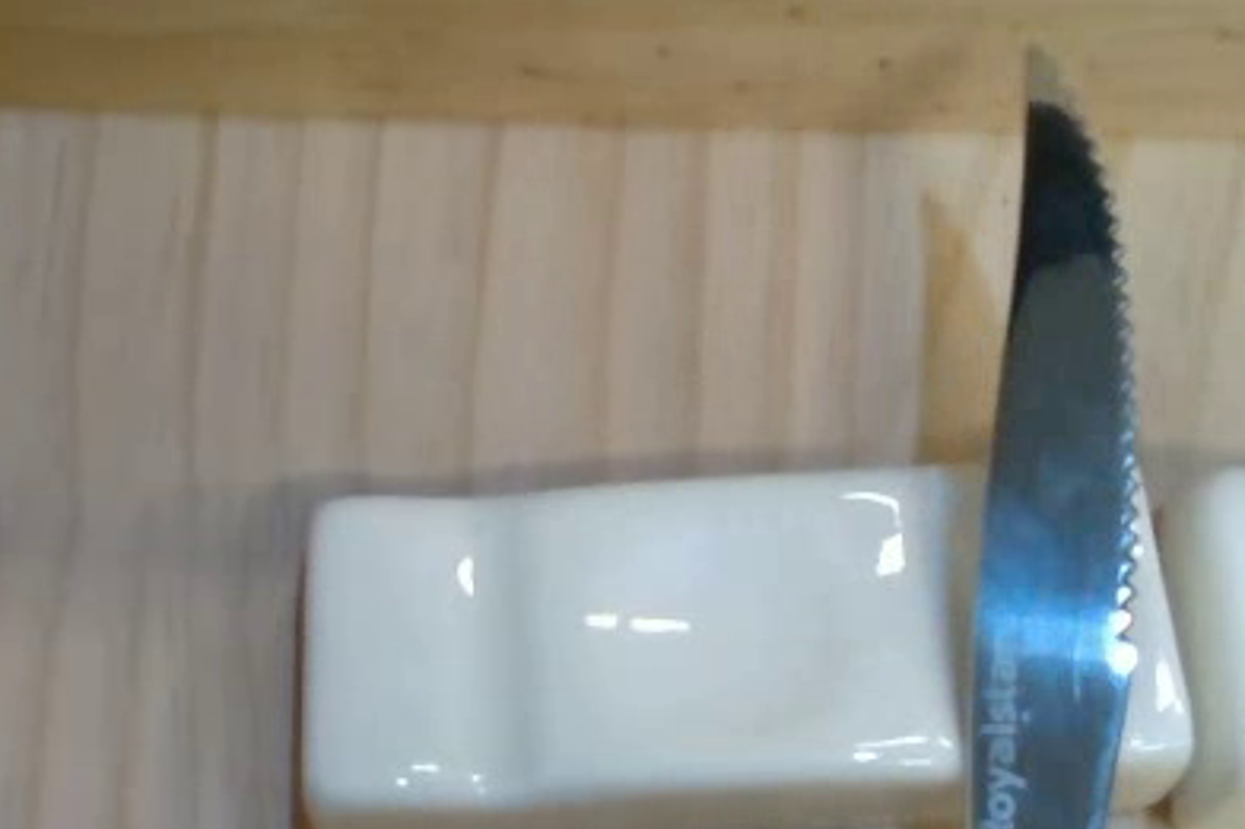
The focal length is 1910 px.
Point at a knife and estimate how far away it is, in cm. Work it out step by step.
Position in the image: (1049, 655)
Edge pixels: (973, 684), (1125, 693)
Span in the image = √((1125 − 973)² + (693 − 684)²) = 152 px
True span ≈ 1.7 cm
Distance = focal length × true span / span in the image = 1910 × 1.7 / 152 = 21.4 cm
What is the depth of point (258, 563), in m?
0.260
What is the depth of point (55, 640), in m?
0.258
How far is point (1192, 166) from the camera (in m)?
0.268
